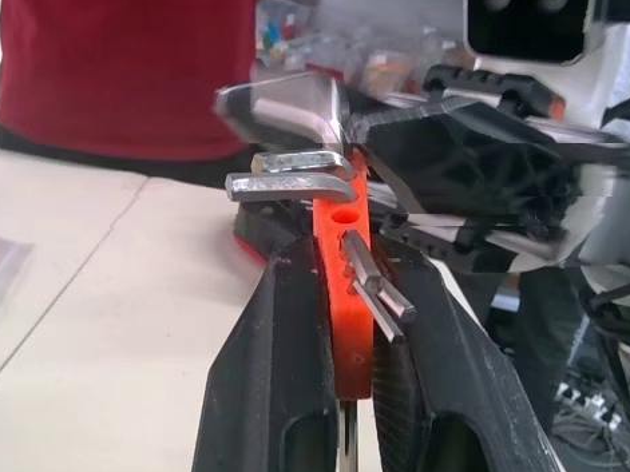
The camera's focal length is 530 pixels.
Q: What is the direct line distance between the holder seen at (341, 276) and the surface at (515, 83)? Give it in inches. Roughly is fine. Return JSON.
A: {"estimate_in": 4}
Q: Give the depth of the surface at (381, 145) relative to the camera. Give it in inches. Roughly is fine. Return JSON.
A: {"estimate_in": 4}
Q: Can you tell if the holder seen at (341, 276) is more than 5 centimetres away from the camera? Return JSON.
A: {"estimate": true}
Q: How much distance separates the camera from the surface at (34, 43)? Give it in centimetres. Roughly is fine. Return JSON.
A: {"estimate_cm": 66}
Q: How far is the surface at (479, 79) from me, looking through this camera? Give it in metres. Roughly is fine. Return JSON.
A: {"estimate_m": 0.16}
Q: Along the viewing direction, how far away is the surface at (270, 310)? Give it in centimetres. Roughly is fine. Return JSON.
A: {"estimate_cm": 7}
